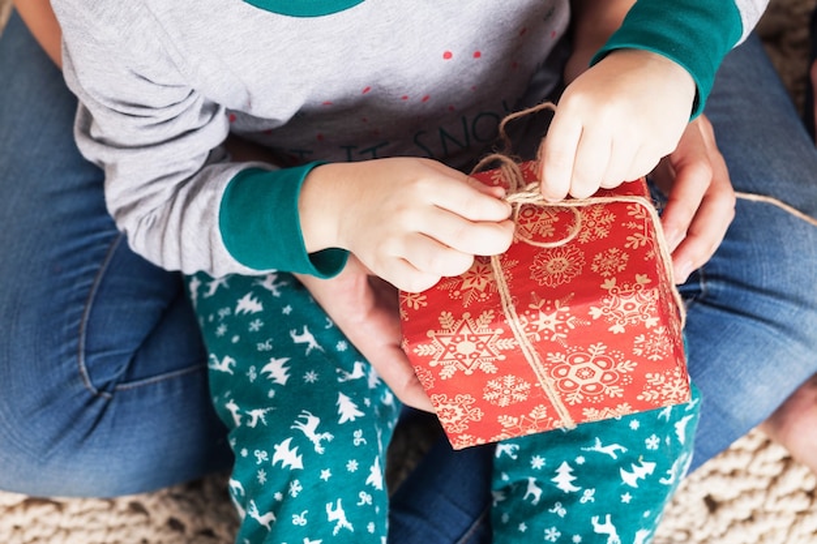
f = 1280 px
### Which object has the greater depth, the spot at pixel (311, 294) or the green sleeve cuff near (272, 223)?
spot at pixel (311, 294)

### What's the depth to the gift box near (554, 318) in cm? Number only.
56.8

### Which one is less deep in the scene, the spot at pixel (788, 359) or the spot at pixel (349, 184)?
spot at pixel (349, 184)

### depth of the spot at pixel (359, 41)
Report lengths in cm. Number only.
64.7

